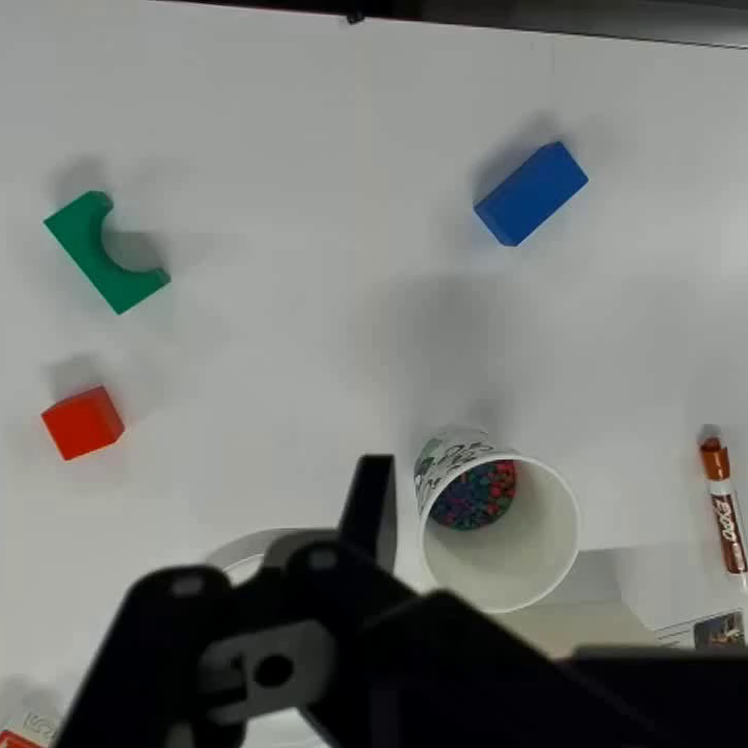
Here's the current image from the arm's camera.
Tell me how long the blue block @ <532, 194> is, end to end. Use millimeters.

Approx. 65mm.

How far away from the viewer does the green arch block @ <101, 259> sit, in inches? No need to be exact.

Approx. 17in.

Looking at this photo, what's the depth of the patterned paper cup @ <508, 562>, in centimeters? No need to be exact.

Approx. 45cm.

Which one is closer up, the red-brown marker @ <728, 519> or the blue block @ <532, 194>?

The blue block.

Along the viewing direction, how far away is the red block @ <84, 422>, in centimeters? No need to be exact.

Approx. 43cm.

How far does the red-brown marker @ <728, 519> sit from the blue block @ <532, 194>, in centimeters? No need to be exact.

Approx. 28cm.

